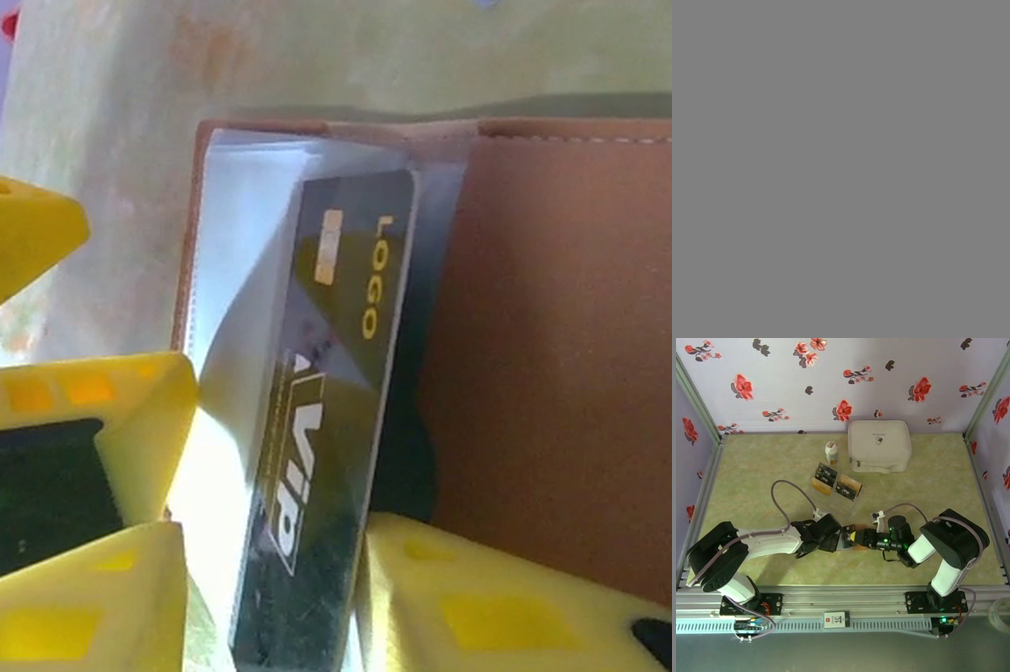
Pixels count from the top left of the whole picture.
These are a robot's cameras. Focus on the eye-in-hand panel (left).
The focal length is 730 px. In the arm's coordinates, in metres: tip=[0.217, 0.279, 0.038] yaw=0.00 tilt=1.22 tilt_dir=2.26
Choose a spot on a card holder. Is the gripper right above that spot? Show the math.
Card holder: pixel (586, 380)
Spot straight below the gripper: (312, 550)
Error right in the image: about 0.029 m
Error up in the image: about 0.018 m
Image right, in the arm's axes = (cos(yaw), sin(yaw)) = (cos(0.00), sin(0.00)) = (1.000, 0.000)
Image up, in the arm's axes = (-sin(yaw), cos(yaw)) = (0.000, 1.000)
Move = error right * image right + error up * image up = 0.029 * (1.000, 0.000) + 0.018 * (0.000, 1.000) = (0.029, 0.018) m
Target = tip + move = (0.217, 0.279) + (0.029, 0.018) = (0.246, 0.297) m
Length of the move = sqrt(0.029^2 + 0.018^2) = 0.034 m
Lined up (within 0.02 m)? 0.034 >= 0.02, so no
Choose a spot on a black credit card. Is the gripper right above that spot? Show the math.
Black credit card: pixel (326, 380)
Spot straight below the gripper: (312, 550)
Error right in the image: about 0.007 m
Error up in the image: about 0.021 m
Image right, in the arm's axes = (cos(yaw), sin(yaw)) = (cos(0.00), sin(0.00)) = (1.000, 0.000)
Image up, in the arm's axes = (-sin(yaw), cos(yaw)) = (0.000, 1.000)
Move = error right * image right + error up * image up = 0.007 * (1.000, 0.000) + 0.021 * (0.000, 1.000) = (0.007, 0.021) m
Target = tip + move = (0.217, 0.279) + (0.007, 0.021) = (0.224, 0.300) m
Length of the move = sqrt(0.007^2 + 0.021^2) = 0.022 m
Lined up (within 0.02 m)? 0.022 >= 0.02, so no
